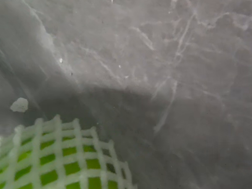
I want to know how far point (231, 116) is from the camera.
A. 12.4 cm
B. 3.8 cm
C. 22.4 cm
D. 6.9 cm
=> A
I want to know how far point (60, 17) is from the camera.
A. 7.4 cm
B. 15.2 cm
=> B
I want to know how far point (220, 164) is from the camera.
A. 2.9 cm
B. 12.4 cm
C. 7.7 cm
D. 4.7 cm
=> B
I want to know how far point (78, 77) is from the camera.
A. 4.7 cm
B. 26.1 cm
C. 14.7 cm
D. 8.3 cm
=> C
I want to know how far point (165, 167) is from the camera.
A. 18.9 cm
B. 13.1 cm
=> B
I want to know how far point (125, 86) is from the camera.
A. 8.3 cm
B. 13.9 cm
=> B
